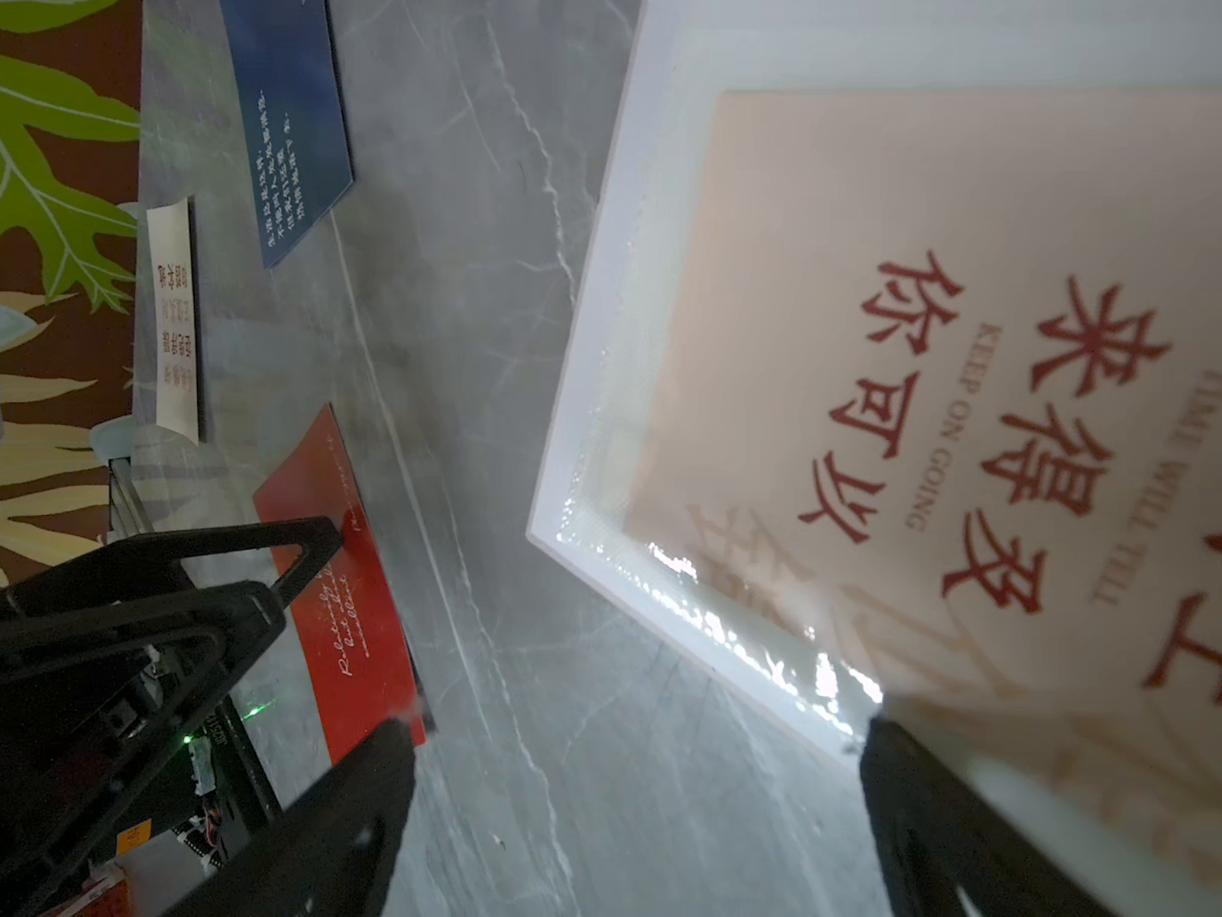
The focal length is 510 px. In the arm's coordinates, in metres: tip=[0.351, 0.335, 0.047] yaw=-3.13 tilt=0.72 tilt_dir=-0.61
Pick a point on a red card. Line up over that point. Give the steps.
Red card: at (344, 616)
Spot straight below the gripper: (724, 672)
Gap right in the image ≈ -0.192 m
Gap up in the image ≈ -0.030 m, after correcting for the viewing angle (in raw pixels, the point is above the landing spot)
Image right, in the arm's axes = (cos(yaw), sin(yaw)) = (cos(-3.13), sin(-3.13)) = (-1.000, -0.012)
Image up, in the arm's axes = (-sin(yaw), cos(yaw)) = (0.012, -1.000)
Move = gap right * image right + gap up * image up = -0.192 * (-1.000, -0.012) + (-0.030) * (0.012, -1.000) = (0.192, 0.032) m
Target = tip + move = (0.351, 0.335) + (0.192, 0.032) = (0.543, 0.367) m
Distance to move = sqrt(0.192^2 + 0.032^2) = 0.195 m
Lined up to begin with (within 0.02 m)? 0.195 >= 0.02, so no
